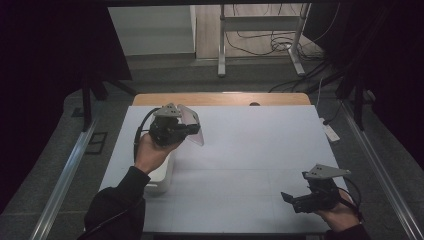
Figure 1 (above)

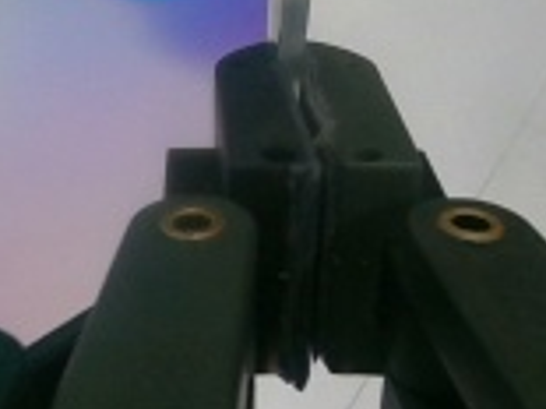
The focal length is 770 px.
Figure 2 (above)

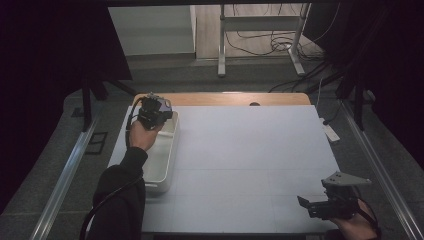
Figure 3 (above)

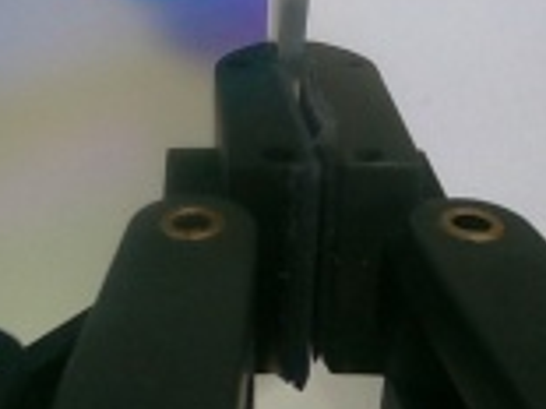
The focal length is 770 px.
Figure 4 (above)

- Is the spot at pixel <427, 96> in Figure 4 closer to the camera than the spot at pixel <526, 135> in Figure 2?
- Yes.
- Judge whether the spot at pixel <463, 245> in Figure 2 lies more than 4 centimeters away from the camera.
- Yes.
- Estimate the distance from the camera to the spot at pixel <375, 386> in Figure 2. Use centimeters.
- Around 29.0 centimeters.
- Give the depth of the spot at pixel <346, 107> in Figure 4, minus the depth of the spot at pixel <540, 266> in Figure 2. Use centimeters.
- 2.6 centimeters.
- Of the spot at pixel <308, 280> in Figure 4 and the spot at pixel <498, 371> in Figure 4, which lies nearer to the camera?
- The spot at pixel <498, 371> in Figure 4.
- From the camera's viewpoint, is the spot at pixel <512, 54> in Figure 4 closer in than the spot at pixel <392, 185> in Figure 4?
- No.
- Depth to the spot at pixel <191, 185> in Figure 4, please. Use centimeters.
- Around 9.8 centimeters.
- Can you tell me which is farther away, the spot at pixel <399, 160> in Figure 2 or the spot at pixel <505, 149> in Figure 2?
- The spot at pixel <505, 149> in Figure 2.
